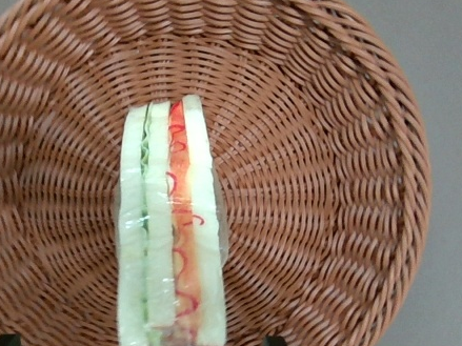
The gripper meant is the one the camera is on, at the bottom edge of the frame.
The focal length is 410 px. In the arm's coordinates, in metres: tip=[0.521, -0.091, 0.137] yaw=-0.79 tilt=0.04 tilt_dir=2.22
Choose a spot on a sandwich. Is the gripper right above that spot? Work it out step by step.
Sandwich: pixel (171, 238)
Going straight down, the gripper lands at: (148, 327)
Error right in the picture ~ 0.009 m
Error up in the picture ~ 0.033 m
Picture right, in the arm's axes = (cos(yaw), sin(yaw)) = (cos(-0.79), sin(-0.79)) = (0.704, -0.710)
Picture up, in the arm's axes = (-sin(yaw), cos(yaw)) = (0.710, 0.704)
Move = error right * picture right + error up * picture up = 0.009 * (0.704, -0.710) + 0.033 * (0.710, 0.704) = (0.030, 0.017) m
Goal = tip + move = (0.521, -0.091) + (0.030, 0.017) = (0.551, -0.074) m
Length of the move = sqrt(0.030**2 + 0.017**2) = 0.034 m
Lined up (within 0.02 m)? 0.034 >= 0.02, so no
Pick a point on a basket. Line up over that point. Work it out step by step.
Basket: pixel (341, 164)
Going straight down, the gripper lands at: (148, 327)
Error right in the picture ~ 0.119 m
Error up in the picture ~ 0.063 m
Picture right, in the arm's axes = (cos(yaw), sin(yaw)) = (cos(-0.79), sin(-0.79)) = (0.704, -0.710)
Picture up, in the arm's axes = (-sin(yaw), cos(yaw)) = (0.710, 0.704)
Move = error right * picture right + error up * picture up = 0.119 * (0.704, -0.710) + 0.063 * (0.710, 0.704) = (0.129, -0.040) m
Goal = tip + move = (0.521, -0.091) + (0.129, -0.040) = (0.650, -0.131) m
Length of the move = sqrt(0.129**2 + (-0.040)**2) = 0.135 m
Lined up already (within 0.02 m)? 0.135 >= 0.02, so no
